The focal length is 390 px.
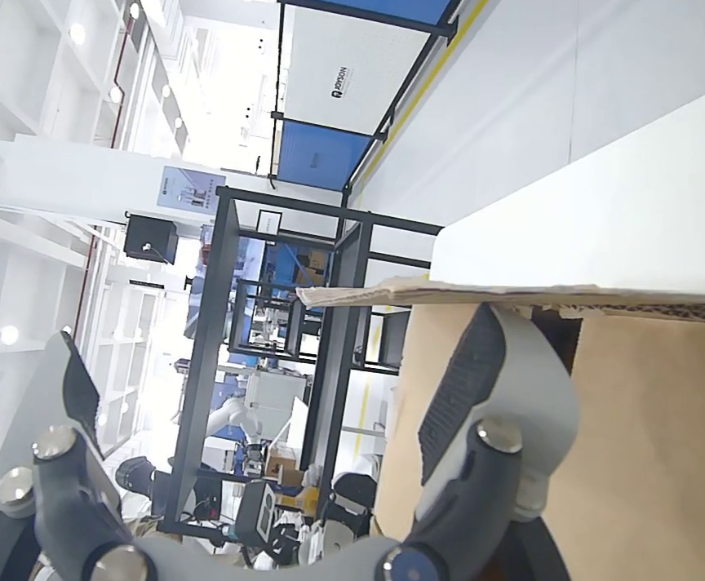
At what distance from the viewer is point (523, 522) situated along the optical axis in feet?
0.27

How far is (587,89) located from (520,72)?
0.54 metres

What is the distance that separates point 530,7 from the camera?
1865mm

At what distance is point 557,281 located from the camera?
0.46 meters

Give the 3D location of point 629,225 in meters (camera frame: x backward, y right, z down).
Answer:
(-0.375, 0.243, -0.056)

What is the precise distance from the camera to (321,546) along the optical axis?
0.44 m

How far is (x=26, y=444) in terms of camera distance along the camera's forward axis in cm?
7.2

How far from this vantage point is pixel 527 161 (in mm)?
1714

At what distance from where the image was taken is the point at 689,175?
0.33 metres

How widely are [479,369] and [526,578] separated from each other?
0.04m

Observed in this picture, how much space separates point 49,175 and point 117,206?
0.80 metres

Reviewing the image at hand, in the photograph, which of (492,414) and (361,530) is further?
(361,530)

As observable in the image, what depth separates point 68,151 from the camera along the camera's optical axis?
377.2cm

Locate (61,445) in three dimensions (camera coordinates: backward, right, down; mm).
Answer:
(-69, -56, 31)

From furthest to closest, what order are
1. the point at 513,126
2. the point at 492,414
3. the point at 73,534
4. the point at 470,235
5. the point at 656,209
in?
the point at 513,126 > the point at 470,235 > the point at 656,209 > the point at 492,414 > the point at 73,534

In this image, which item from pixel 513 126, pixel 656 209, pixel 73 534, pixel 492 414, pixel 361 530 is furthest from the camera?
pixel 513 126

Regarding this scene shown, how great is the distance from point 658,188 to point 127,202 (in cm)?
458.9

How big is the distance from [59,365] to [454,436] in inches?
3.67

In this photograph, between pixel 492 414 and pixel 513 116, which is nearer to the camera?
pixel 492 414

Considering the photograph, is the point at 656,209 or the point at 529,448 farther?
the point at 656,209

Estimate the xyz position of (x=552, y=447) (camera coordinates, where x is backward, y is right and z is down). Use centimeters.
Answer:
(-8.1, 3.8, 3.0)

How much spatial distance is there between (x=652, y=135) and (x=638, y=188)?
0.149 ft

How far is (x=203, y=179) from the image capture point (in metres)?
4.11
